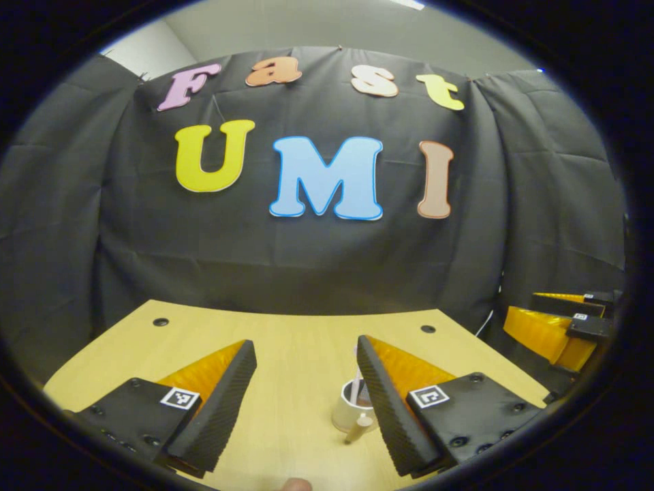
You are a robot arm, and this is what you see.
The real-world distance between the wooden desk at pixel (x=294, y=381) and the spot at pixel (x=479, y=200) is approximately 99.9 cm.
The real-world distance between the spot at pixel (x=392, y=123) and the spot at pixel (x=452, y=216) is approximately 46.3 cm.
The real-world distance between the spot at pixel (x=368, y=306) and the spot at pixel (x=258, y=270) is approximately 43.6 cm.
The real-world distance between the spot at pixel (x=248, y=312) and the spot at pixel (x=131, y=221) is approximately 66.1 cm.
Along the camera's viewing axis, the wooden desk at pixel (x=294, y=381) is 41.2 cm out.
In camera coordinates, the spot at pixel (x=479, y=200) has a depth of 75.7 cm.
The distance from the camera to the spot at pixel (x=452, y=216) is 75.8 cm.
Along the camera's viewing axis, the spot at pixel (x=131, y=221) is 62.2 cm out.
